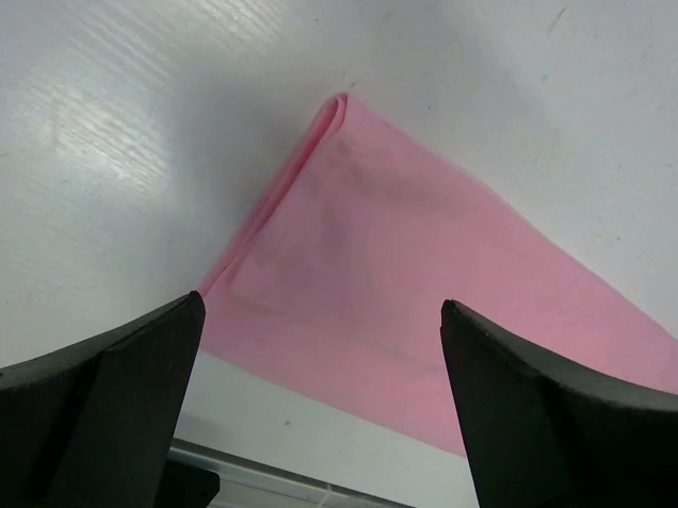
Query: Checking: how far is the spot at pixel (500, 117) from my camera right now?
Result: approximately 26.8 centimetres
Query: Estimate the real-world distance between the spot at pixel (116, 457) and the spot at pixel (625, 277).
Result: approximately 40.5 centimetres
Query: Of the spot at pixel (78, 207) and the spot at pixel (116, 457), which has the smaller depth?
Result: the spot at pixel (116, 457)
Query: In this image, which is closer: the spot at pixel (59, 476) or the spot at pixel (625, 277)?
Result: the spot at pixel (59, 476)
